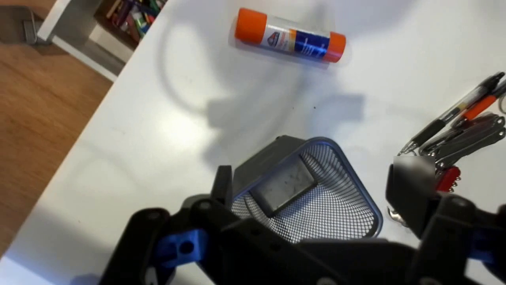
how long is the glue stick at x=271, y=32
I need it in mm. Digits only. 104
